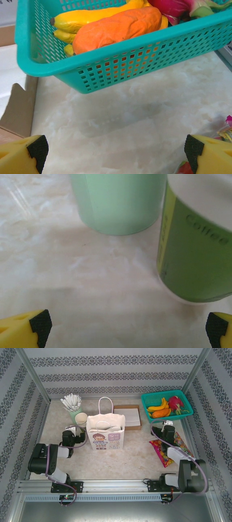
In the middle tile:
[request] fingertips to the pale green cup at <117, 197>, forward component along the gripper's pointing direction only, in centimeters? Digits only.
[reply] 8.0
